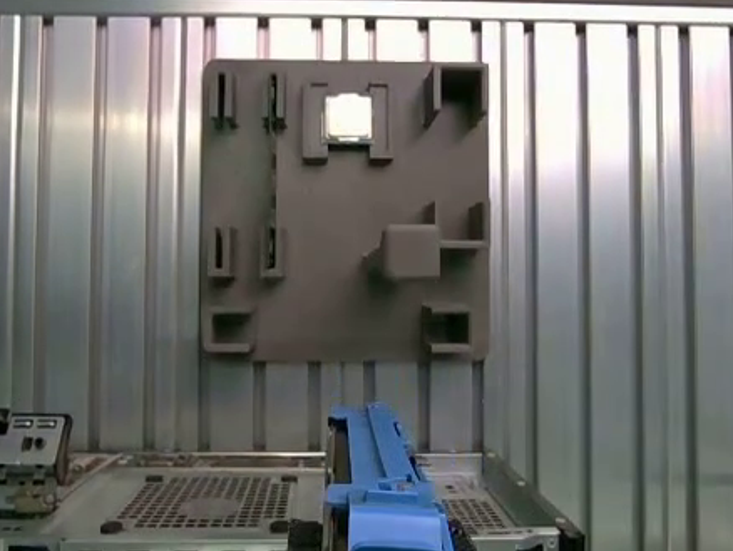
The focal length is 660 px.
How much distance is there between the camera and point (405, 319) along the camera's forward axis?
1.561ft

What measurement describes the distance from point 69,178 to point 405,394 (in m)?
0.289

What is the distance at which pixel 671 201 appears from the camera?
0.501 m

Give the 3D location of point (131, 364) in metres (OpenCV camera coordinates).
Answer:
(-0.168, 0.063, 0.467)

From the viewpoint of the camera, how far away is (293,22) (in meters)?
0.484

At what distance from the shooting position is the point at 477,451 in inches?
19.04

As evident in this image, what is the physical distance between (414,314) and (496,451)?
11.7cm

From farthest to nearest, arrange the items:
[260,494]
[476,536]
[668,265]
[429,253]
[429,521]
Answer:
[668,265] → [260,494] → [429,253] → [476,536] → [429,521]

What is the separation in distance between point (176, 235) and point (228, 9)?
170mm

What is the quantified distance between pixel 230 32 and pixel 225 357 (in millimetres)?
237

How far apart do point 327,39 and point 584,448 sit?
13.96 inches

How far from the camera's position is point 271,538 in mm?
309

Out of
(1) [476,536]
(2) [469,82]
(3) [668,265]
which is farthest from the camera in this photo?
(3) [668,265]

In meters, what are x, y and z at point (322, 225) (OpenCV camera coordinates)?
(-0.032, -0.036, 0.471)

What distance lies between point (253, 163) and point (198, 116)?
2.17 inches

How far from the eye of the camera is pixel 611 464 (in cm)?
49.2

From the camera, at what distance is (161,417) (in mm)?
468

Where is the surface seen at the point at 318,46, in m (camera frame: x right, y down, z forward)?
(-0.036, -0.169, 0.486)

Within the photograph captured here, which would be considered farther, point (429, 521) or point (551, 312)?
point (551, 312)

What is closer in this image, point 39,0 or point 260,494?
point 260,494

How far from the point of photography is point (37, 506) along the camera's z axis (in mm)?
338

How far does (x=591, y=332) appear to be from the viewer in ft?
1.618

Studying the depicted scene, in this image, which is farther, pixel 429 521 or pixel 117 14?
pixel 117 14
